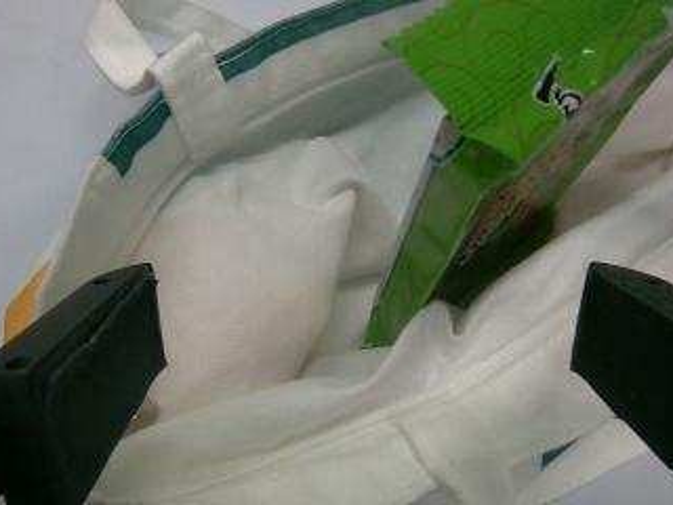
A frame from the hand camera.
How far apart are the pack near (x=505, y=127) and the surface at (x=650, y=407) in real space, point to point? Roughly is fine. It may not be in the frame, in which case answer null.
about 5 centimeters
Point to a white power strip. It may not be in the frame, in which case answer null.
null
